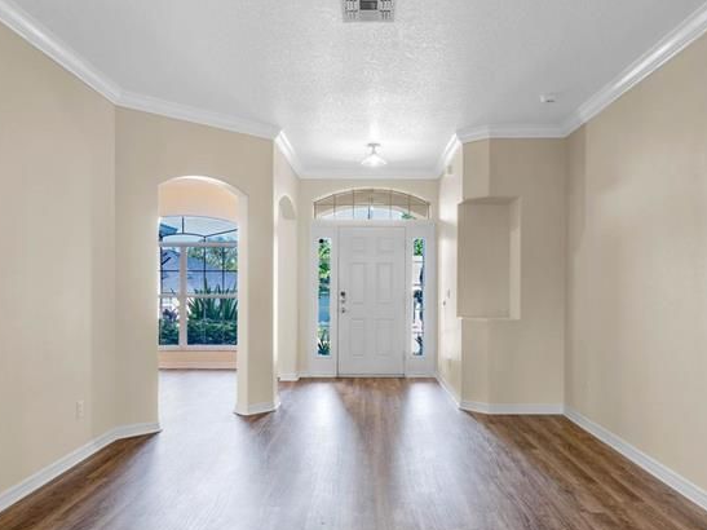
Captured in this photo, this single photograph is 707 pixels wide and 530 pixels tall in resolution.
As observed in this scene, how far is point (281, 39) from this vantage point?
361 cm

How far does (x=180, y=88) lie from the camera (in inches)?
179

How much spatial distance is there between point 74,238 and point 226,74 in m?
1.60

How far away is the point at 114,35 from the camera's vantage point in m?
3.61

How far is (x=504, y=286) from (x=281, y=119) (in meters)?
2.93

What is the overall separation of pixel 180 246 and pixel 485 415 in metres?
5.79

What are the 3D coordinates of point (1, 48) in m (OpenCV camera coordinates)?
(-1.96, -1.21, 3.26)

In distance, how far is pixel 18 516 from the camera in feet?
10.1

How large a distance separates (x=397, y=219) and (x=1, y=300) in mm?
5348

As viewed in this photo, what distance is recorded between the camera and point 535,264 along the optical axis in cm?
543

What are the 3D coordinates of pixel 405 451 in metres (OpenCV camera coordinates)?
(0.41, 1.45, 4.25)

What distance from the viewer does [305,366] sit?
25.5ft

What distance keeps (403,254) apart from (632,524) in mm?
5123

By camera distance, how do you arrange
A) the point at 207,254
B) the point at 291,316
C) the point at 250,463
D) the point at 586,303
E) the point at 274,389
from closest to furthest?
the point at 250,463
the point at 586,303
the point at 274,389
the point at 291,316
the point at 207,254

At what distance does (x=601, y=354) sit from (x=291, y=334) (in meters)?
4.25

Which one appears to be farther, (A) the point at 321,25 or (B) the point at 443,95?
(B) the point at 443,95

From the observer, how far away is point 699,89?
3.25 meters

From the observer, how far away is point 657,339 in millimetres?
3643

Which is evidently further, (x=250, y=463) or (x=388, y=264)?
(x=388, y=264)

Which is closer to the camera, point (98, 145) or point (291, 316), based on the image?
point (98, 145)

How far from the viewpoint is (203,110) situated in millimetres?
5068

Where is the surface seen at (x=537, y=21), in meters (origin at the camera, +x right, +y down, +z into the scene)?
(1.09, -1.43, 3.31)

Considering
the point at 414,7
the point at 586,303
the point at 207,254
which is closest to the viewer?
the point at 414,7
